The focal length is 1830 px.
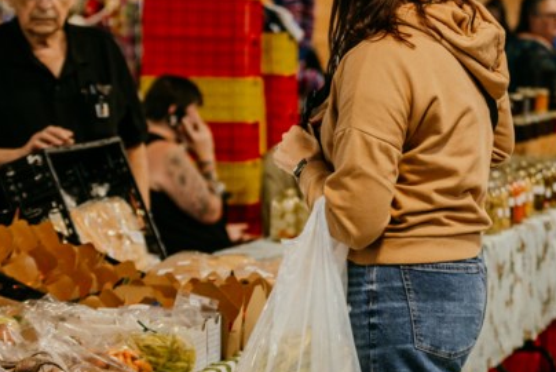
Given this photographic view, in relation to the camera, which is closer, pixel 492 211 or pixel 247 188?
pixel 492 211

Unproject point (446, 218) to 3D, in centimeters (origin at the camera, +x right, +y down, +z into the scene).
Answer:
(27, 5, 295)

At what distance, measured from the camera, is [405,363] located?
293 centimetres

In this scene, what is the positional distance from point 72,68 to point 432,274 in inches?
88.9

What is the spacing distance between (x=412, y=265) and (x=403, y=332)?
0.11 meters

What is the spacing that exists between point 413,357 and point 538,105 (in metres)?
5.52

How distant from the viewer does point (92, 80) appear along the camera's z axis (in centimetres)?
501

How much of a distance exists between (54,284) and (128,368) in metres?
0.74

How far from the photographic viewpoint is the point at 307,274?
117 inches

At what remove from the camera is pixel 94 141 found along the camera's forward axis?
15.8 ft

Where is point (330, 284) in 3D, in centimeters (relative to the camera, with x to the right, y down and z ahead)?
(8, 16, 294)

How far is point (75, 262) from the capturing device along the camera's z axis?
4.15 meters

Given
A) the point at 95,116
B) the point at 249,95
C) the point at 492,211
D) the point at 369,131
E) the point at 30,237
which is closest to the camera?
the point at 369,131

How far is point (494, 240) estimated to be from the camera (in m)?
6.01

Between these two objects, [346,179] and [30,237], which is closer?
[346,179]

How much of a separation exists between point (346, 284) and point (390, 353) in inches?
5.2

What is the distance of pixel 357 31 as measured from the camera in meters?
2.93

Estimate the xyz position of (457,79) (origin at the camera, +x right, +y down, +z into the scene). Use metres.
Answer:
(0.29, -0.17, 2.94)

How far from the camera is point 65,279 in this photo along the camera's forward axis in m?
4.05

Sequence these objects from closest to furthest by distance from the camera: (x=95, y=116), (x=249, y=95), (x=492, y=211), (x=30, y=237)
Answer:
(x=30, y=237) < (x=95, y=116) < (x=492, y=211) < (x=249, y=95)

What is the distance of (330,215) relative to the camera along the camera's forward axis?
9.44 feet

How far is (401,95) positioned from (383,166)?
0.12 m

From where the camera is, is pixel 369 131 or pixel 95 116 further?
pixel 95 116
